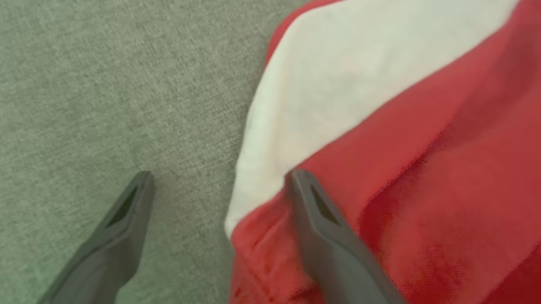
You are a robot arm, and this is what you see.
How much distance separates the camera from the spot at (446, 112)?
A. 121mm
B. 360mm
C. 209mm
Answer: A
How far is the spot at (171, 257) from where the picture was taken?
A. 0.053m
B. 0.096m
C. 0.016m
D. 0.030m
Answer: B
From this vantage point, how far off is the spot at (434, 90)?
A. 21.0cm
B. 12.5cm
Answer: B
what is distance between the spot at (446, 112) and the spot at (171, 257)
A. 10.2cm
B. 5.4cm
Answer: A
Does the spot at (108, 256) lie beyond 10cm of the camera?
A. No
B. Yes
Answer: A
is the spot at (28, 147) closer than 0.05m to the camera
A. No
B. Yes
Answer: A
